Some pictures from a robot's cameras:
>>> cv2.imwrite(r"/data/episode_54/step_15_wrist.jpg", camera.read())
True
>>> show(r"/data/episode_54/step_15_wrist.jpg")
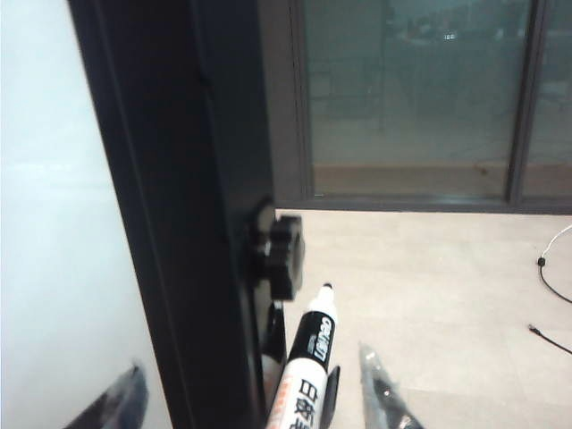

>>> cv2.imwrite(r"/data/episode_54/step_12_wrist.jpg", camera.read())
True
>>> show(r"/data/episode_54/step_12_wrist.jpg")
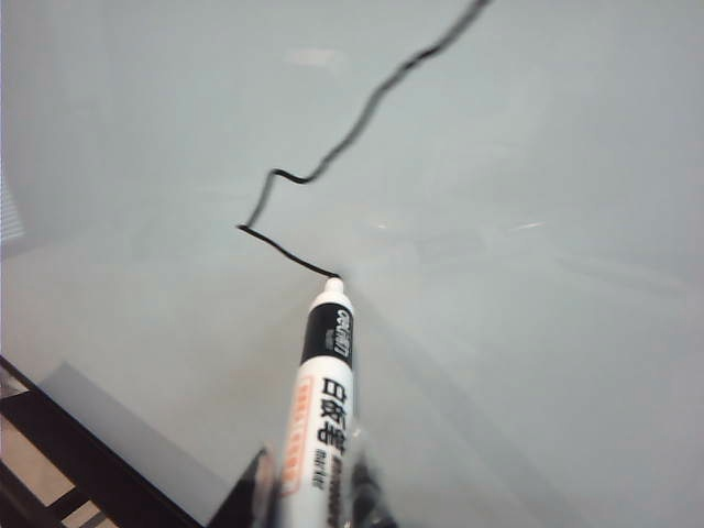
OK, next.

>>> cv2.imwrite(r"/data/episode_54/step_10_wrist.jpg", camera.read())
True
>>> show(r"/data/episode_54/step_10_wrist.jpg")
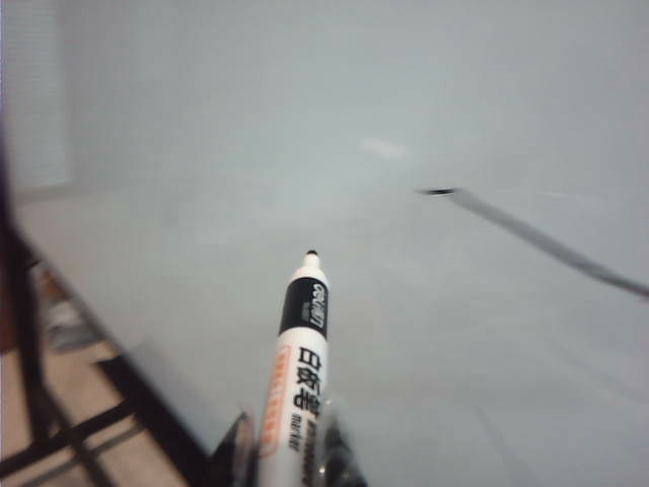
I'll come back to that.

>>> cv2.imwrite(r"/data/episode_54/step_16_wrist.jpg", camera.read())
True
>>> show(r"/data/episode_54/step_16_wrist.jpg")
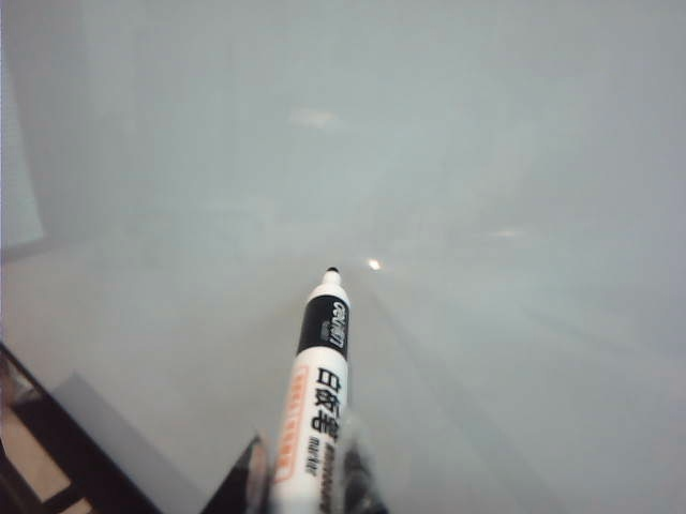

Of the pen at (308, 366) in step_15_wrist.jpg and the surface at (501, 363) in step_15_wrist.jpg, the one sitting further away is the surface at (501, 363) in step_15_wrist.jpg.
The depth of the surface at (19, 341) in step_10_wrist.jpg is 893 millimetres.
